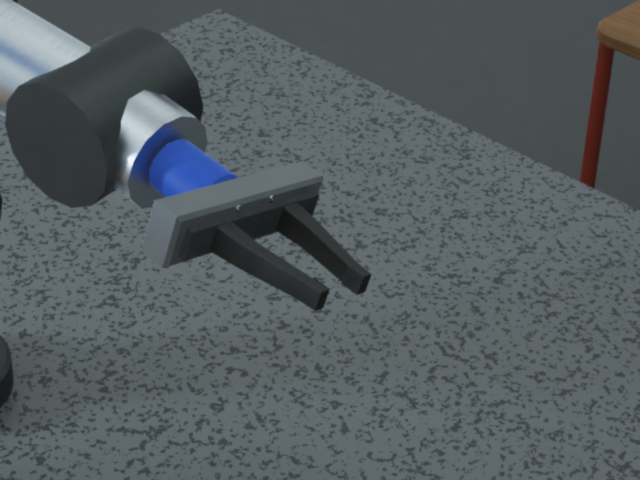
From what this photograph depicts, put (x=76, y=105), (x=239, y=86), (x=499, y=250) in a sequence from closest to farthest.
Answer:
(x=76, y=105)
(x=499, y=250)
(x=239, y=86)

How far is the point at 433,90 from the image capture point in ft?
11.130

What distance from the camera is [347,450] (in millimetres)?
1361

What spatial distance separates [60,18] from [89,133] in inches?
103.21

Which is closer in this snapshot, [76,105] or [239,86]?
[76,105]

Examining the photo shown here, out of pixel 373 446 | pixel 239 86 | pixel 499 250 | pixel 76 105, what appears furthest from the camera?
pixel 239 86

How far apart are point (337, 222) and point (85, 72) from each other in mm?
582

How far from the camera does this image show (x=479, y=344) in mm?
1486

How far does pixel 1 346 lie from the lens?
1413mm

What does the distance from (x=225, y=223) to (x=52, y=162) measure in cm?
15.9

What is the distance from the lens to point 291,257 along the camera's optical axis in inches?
62.88

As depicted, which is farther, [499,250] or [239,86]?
[239,86]

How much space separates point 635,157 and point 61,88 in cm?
225.0

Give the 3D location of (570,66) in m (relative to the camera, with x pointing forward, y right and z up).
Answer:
(3.496, 0.563, 0.390)

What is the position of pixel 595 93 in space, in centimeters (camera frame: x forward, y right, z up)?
(271.3, 48.0, 25.5)

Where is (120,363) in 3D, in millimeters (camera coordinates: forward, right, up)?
(1452, -186, -115)

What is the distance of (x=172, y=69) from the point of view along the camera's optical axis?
1145 millimetres

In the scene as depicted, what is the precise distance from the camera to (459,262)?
1.596 m

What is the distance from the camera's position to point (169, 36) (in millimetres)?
1990

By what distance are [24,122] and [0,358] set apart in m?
0.340

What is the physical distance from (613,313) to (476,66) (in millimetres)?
2010

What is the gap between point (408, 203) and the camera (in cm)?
168.4

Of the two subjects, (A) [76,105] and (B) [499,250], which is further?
(B) [499,250]
